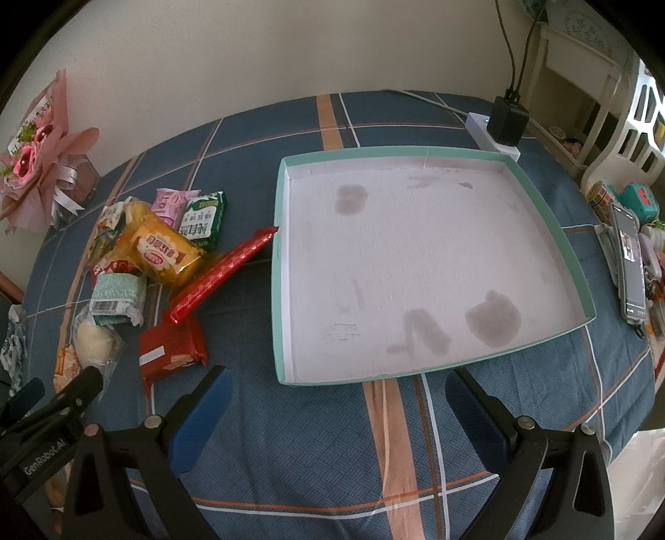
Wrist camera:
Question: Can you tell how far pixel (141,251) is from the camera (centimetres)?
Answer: Roughly 17.3 cm from the viewpoint.

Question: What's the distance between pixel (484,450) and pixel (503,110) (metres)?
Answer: ~0.369 m

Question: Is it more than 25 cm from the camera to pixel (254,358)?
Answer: no

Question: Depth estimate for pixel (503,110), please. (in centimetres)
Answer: Around 21.5 cm.

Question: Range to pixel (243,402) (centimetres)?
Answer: I'd estimate 17.6 cm.

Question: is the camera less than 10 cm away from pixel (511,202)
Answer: no

